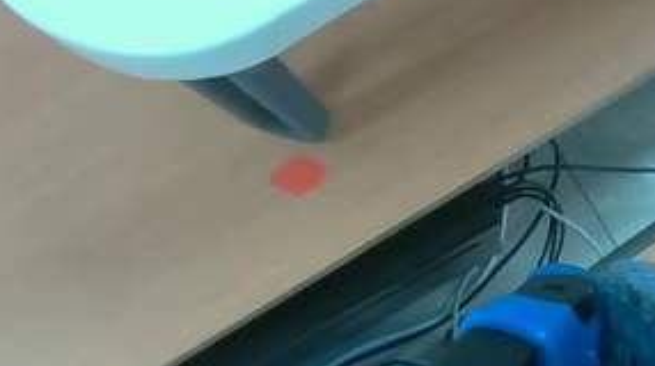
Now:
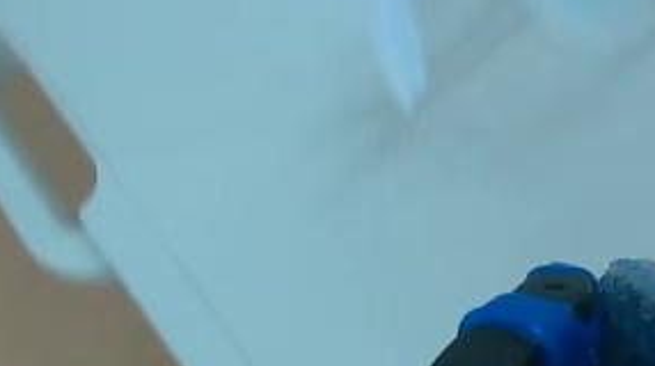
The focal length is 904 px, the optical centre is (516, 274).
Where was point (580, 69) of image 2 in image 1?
out of view
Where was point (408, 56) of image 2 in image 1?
out of view
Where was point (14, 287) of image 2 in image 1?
out of view
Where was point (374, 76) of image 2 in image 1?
out of view
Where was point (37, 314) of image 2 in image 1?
out of view
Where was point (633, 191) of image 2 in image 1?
out of view
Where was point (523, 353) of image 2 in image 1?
on the gripper
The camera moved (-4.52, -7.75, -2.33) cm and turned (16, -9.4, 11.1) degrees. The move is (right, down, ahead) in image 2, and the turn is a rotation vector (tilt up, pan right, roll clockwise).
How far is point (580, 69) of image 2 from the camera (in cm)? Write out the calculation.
In image 1: out of view, so can't triangulate
Depth by eye ≈ 32.9 cm
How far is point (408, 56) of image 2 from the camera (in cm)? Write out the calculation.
In image 1: out of view, so can't triangulate
Depth by eye ≈ 31.3 cm
